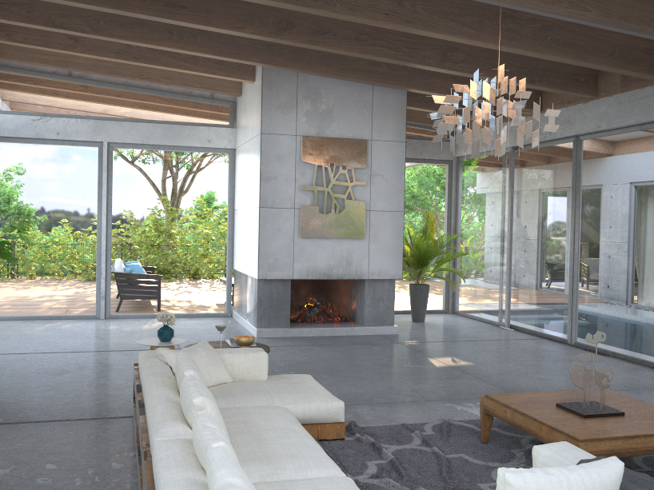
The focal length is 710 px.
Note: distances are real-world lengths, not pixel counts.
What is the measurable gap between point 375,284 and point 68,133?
16.6ft

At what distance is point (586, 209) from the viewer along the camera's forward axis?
9.05 meters

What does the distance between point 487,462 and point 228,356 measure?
2070 millimetres

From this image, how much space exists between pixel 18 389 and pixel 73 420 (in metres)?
1.19

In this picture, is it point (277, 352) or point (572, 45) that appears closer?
point (572, 45)

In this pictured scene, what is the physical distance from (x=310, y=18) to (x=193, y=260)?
4.91m

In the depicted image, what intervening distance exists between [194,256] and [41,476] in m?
7.14

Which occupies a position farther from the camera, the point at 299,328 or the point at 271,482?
the point at 299,328

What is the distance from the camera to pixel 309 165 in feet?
31.0

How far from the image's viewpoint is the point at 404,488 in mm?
3992

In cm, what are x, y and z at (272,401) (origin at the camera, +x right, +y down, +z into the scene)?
(-37, 107, 485)

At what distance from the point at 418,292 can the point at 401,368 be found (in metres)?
3.69

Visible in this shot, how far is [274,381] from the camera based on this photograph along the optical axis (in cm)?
536

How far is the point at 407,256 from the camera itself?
37.8 ft

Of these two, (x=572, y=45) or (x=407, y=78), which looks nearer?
(x=572, y=45)

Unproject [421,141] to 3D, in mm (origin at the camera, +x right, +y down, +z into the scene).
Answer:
(1630, -1773, 12162)

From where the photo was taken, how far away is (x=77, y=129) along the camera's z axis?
10591 mm

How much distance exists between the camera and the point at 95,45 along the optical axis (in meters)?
9.10

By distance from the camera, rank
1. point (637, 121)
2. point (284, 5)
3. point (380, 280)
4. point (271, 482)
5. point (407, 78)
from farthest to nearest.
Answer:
1. point (380, 280)
2. point (407, 78)
3. point (637, 121)
4. point (284, 5)
5. point (271, 482)

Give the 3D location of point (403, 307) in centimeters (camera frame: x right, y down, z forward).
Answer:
(132, 108, 1223)

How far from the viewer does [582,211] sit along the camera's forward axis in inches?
359

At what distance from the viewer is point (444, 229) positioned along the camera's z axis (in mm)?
12398

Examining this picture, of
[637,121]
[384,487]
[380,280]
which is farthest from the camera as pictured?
[380,280]
